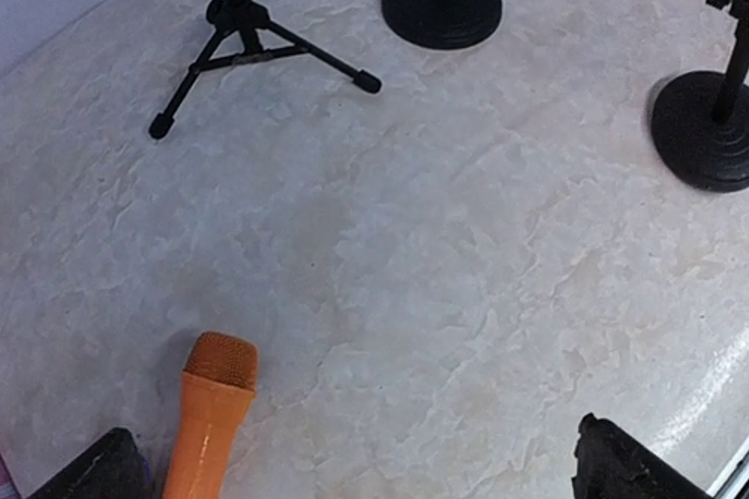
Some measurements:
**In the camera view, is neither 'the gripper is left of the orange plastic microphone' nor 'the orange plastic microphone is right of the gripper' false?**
No

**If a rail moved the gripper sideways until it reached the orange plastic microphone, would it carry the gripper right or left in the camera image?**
Left

